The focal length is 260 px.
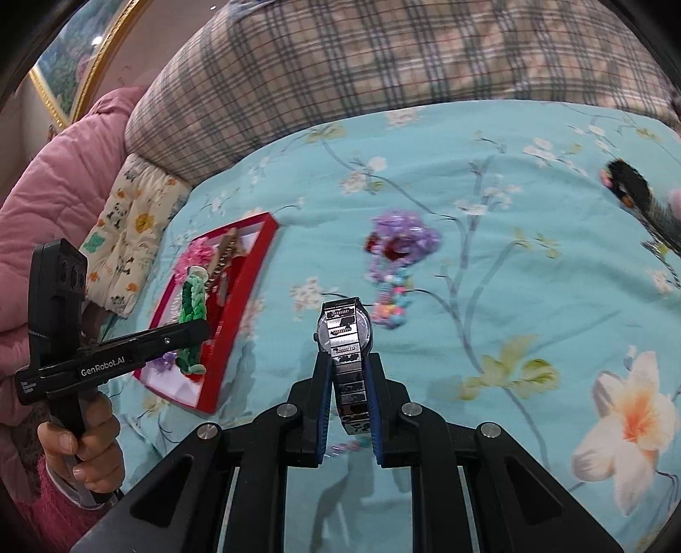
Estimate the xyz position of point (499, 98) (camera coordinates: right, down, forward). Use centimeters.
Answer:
(25.8, -32.6, 29.4)

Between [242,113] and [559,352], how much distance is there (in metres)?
0.613

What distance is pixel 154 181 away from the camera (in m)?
0.552

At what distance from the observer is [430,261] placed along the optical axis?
238mm

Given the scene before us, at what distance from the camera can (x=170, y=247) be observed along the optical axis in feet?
1.715

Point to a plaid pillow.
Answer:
[383,64]

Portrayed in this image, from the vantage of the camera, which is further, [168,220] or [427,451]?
[168,220]

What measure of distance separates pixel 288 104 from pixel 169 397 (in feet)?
1.692

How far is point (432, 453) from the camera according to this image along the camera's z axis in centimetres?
5.5

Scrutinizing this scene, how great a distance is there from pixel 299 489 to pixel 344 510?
0.044 metres

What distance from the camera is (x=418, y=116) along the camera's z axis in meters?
0.334

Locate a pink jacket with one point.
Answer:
(51,179)

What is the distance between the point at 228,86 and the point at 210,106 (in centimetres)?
6.8

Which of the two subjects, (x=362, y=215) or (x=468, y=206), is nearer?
(x=468, y=206)

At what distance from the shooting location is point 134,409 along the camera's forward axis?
0.277m

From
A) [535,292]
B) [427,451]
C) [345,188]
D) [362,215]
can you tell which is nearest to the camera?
[427,451]

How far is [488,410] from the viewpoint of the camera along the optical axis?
14.0cm

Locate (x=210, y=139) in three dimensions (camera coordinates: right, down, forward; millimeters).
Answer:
(-312, -350, 473)

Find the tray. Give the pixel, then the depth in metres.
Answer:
[243,298], 0.307 metres

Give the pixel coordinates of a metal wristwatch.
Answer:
(346, 332)

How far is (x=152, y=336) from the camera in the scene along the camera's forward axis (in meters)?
0.145
